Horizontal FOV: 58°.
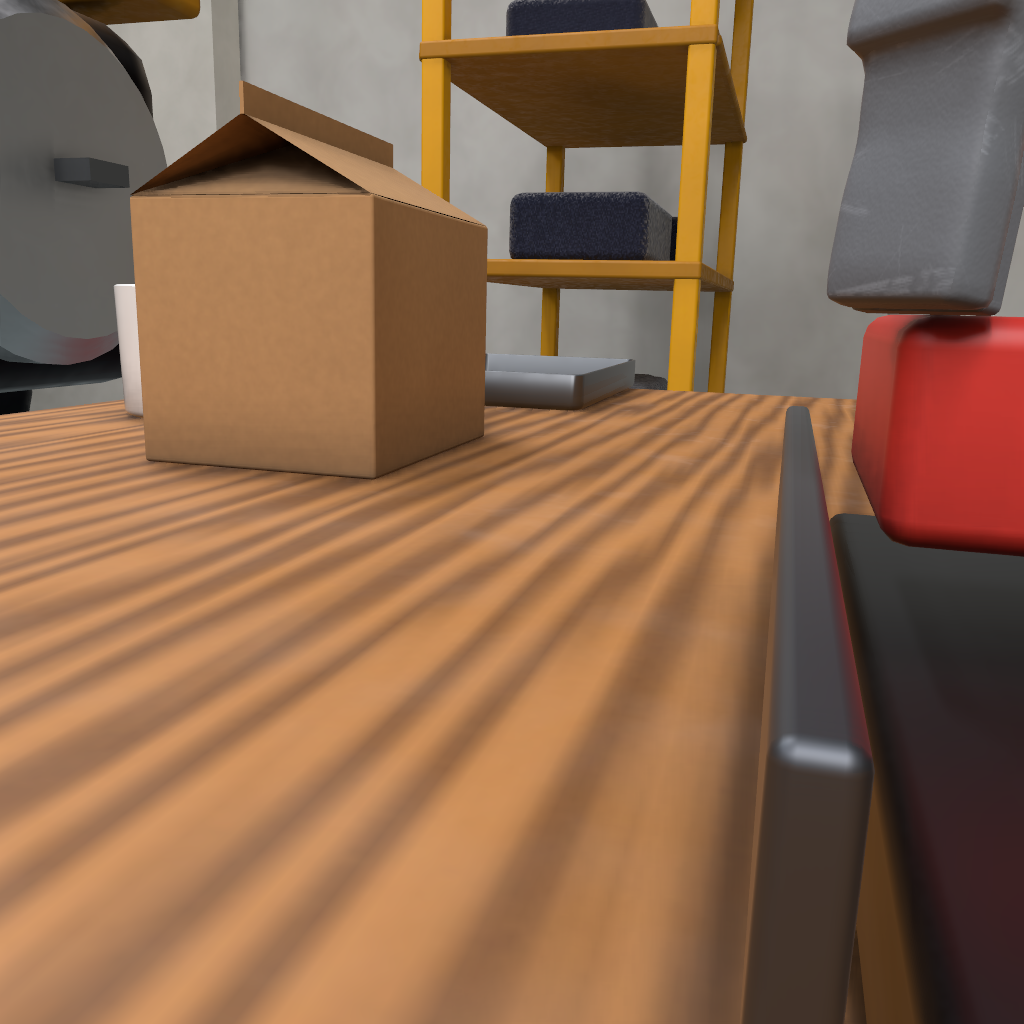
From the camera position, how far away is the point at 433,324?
0.49 metres

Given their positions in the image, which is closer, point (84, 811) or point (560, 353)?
point (84, 811)

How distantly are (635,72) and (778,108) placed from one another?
2351 millimetres

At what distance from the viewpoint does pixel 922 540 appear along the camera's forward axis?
0.464 ft

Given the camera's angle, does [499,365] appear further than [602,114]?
No

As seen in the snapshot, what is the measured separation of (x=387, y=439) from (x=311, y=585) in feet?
0.61

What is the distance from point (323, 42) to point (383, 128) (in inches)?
23.89

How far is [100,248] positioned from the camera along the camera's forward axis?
1385 millimetres

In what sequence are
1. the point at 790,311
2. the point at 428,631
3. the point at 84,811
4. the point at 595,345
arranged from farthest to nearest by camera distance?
the point at 595,345
the point at 790,311
the point at 428,631
the point at 84,811

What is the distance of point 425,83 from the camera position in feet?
8.67

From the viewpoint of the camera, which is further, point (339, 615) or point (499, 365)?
point (499, 365)

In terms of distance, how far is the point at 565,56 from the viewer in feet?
8.40

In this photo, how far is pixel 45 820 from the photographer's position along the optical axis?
148 mm

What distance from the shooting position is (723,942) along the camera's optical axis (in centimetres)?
12.3

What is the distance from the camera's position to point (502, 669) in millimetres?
214

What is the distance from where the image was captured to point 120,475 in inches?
17.12

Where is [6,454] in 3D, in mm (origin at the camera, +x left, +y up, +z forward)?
(267, 30, 484)

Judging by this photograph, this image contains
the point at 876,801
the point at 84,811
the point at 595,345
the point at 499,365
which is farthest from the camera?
the point at 595,345

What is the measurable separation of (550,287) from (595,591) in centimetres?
380.7

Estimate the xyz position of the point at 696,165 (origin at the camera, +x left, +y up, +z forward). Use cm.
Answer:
(-49.9, 93.7, 247.9)

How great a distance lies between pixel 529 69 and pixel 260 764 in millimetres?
2883

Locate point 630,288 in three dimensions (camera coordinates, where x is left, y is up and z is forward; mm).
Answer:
(-486, 916, 3757)

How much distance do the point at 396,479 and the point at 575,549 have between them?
0.480ft
